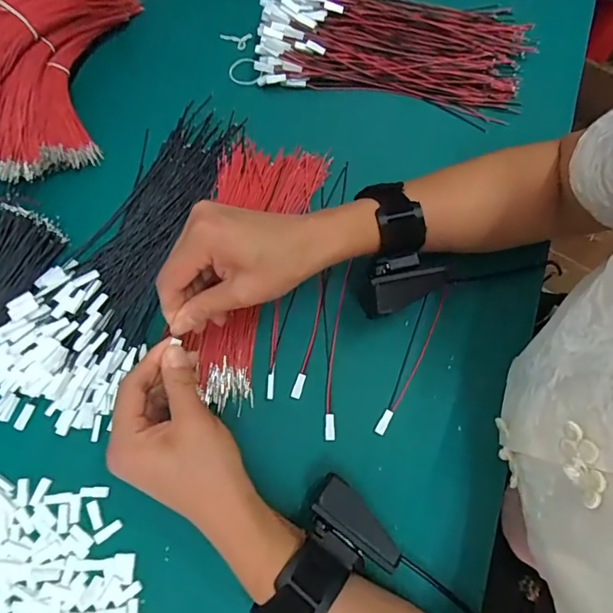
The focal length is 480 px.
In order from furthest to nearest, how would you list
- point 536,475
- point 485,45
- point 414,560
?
1. point 485,45
2. point 414,560
3. point 536,475

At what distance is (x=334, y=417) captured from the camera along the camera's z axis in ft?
1.251

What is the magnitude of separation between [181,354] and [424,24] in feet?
1.342

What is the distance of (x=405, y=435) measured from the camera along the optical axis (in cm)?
37.5

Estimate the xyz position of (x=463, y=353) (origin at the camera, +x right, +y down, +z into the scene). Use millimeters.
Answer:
(133, 39, 394)

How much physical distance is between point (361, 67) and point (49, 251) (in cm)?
33.7

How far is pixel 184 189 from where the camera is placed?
439mm

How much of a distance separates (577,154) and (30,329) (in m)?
0.433

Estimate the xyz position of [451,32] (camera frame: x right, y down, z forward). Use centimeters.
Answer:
(15.1, -28.5, 47.2)

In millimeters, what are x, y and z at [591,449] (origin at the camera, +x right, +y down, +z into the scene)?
(150, 75, 244)

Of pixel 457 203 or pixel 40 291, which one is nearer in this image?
pixel 457 203

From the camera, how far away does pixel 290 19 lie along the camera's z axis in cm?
45.3

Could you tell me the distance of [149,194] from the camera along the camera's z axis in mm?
441

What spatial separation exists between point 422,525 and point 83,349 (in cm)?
29.3

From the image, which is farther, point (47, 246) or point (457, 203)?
point (47, 246)

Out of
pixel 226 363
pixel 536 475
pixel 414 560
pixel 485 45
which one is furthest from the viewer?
pixel 485 45

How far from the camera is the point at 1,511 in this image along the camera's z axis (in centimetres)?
37.7

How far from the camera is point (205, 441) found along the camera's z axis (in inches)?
12.50

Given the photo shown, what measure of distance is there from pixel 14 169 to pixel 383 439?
0.382 meters

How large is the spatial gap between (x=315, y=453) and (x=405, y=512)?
0.260 ft

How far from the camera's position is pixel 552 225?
0.383m

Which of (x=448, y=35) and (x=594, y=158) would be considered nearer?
(x=594, y=158)

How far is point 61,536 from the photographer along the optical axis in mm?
370
